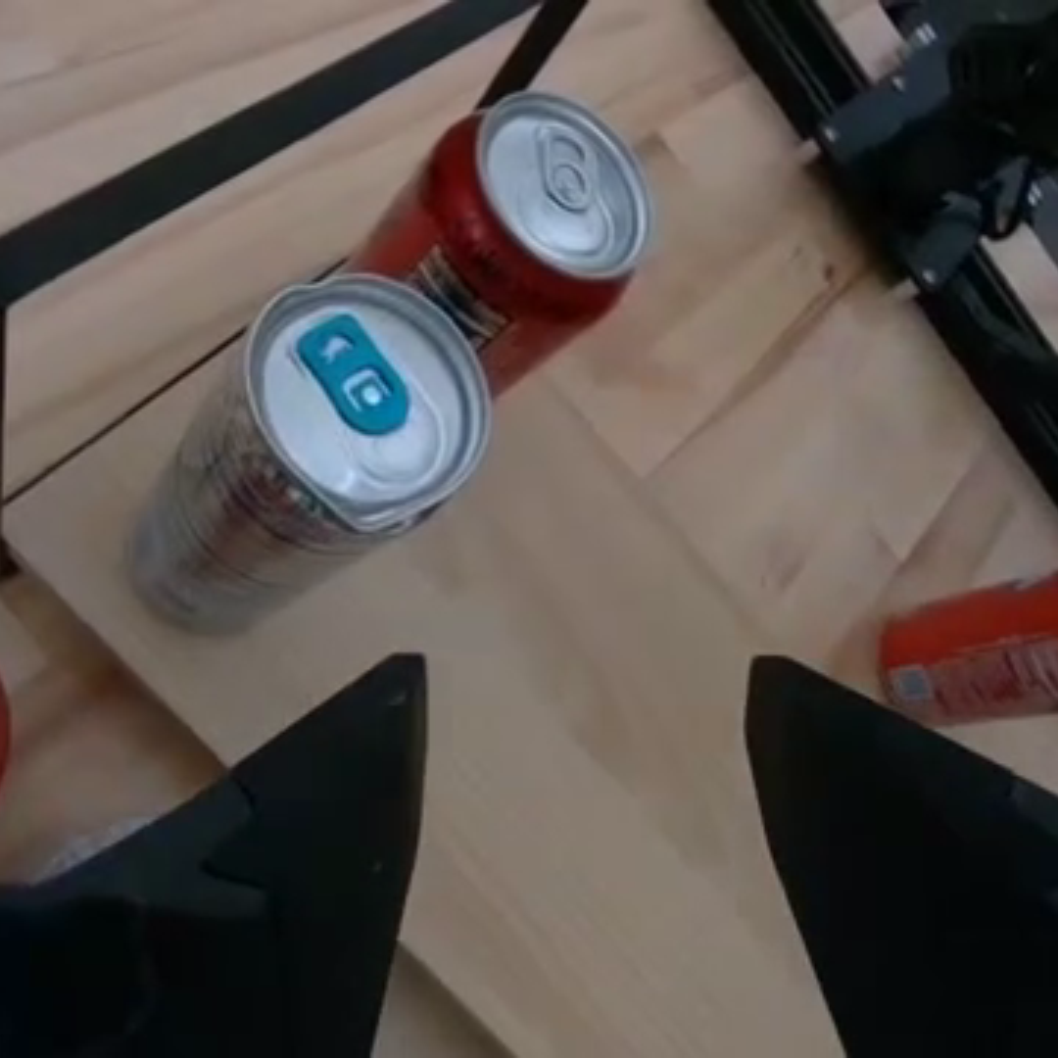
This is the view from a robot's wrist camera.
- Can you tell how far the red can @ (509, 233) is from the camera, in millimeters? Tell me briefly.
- The estimated depth of the red can @ (509, 233) from the camera is 237 millimeters.
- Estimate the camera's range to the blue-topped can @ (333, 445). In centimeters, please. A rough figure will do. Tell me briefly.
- In camera coordinates, the blue-topped can @ (333, 445) has a depth of 19 centimeters.
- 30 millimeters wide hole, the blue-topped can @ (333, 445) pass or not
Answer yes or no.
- No.
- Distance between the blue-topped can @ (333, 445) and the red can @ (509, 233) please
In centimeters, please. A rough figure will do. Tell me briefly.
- distance from the blue-topped can @ (333, 445) to the red can @ (509, 233) is roughly 8 centimeters
